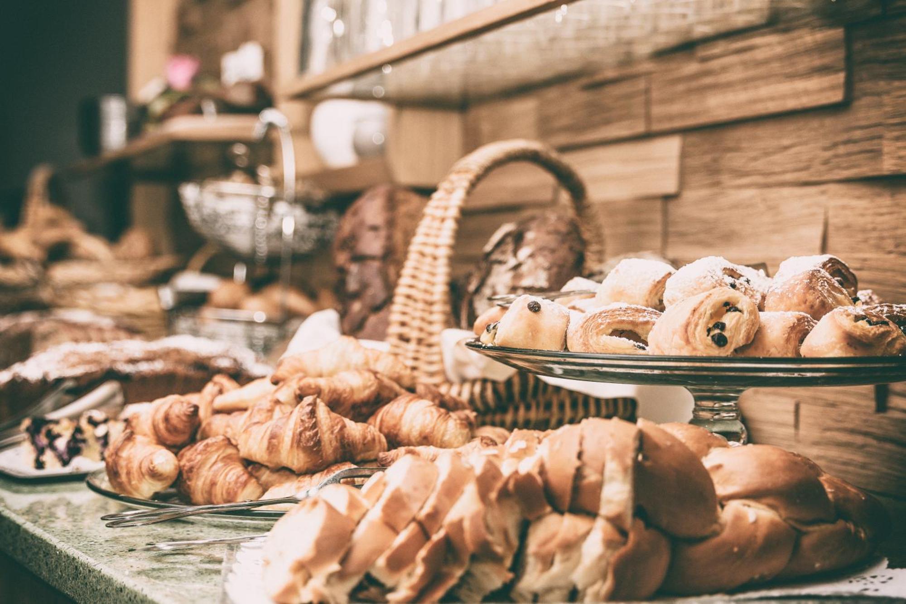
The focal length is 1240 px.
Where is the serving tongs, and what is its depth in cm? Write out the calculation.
Location: (220, 509)
Edge pixels: (106, 525), (383, 468)
Span in pixels = sqrt((383 - 106)^2 + (525 - 468)^2) = 283 px
Real span: about 19.4 cm
Depth = focal length * real span / span in pixels = 1240 * 19.4 / 283 = 85.0 cm
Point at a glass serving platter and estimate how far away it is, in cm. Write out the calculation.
Location: (174, 502)
Edge pixels: (85, 482), (279, 517)
Span in pixels = sqrt((279 - 85)^2 + (517 - 482)^2) = 197 px
Real span: about 15.0 cm
Depth = focal length * real span / span in pixels = 1240 * 15.0 / 197 = 94.4 cm
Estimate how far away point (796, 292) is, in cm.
87.2
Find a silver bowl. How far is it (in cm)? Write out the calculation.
Location: (250, 210)
Edge pixels: (181, 200), (331, 237)
Span in pixels = sqrt((331 - 181)^2 + (237 - 200)^2) = 154 px
Real span: about 20.5 cm
Depth = focal length * real span / span in pixels = 1240 * 20.5 / 154 = 165.1 cm
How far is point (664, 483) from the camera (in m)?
0.72
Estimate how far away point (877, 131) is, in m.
1.05
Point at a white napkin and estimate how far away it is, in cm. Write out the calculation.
Location: (497, 371)
Edge pixels: (301, 327), (689, 407)
Span in pixels = sqrt((689 - 301)^2 + (407 - 327)^2) = 396 px
Real span: about 34.2 cm
Depth = focal length * real span / span in pixels = 1240 * 34.2 / 396 = 107.1 cm
